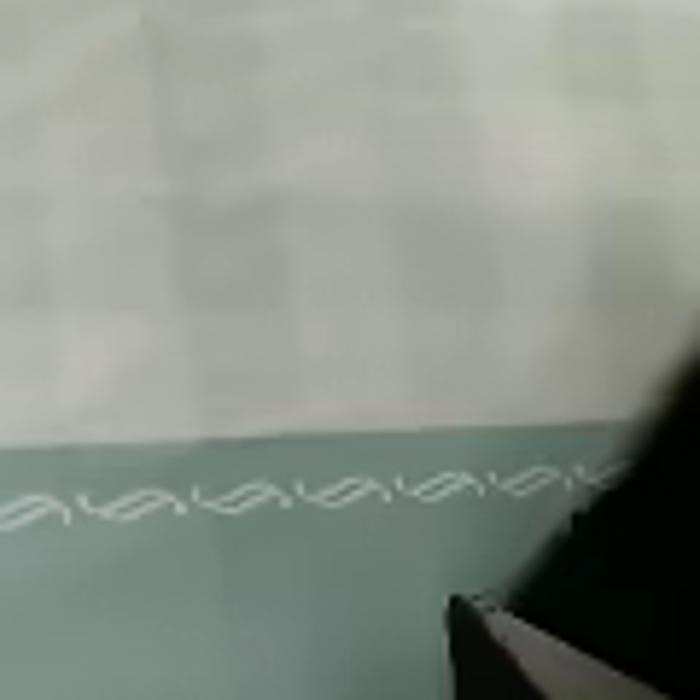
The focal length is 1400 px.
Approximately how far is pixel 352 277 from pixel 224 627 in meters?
0.120

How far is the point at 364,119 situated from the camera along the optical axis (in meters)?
0.467

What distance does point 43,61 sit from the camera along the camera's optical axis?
419 millimetres

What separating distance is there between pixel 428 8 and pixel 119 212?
0.142m

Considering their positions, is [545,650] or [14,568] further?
[14,568]

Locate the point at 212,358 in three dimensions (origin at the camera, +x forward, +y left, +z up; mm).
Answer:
(419, 41, -3)

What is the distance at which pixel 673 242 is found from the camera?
51.5 cm

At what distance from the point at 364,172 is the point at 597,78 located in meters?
0.108

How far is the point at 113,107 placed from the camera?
42.5 cm

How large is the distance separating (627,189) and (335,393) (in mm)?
145

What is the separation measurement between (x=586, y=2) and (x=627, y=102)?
0.129 ft

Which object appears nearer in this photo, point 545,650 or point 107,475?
point 545,650

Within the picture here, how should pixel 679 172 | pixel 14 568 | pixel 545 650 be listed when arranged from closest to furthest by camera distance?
pixel 545 650, pixel 14 568, pixel 679 172

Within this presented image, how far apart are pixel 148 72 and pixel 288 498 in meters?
0.138

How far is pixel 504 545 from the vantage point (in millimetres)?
451

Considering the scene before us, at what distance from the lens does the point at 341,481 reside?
429 millimetres

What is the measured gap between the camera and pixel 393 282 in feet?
1.496

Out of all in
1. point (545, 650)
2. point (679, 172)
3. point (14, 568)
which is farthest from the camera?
point (679, 172)

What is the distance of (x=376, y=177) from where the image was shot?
0.463m

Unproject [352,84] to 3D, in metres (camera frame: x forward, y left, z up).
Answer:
(0.469, -0.001, 0.087)

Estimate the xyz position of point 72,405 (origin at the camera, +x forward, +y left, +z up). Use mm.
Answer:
(394, 79, -16)

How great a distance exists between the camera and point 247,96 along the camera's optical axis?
1.472 feet

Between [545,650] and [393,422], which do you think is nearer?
[545,650]
